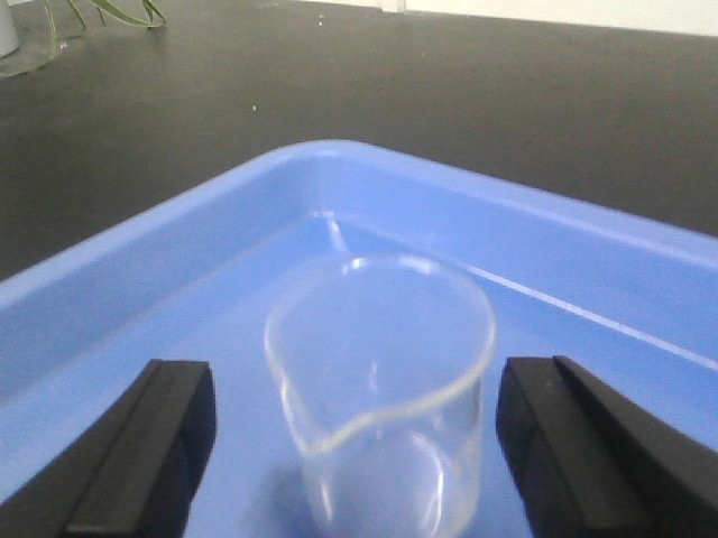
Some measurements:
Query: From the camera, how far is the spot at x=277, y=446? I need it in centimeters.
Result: 16.2 cm
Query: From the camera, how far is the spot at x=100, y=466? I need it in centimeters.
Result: 7.9 cm
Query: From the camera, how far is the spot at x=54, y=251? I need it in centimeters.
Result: 26.4 cm
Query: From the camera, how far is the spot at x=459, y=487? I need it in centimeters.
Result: 14.6 cm
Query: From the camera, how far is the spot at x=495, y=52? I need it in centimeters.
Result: 47.5 cm
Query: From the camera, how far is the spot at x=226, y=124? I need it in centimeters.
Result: 38.8 cm
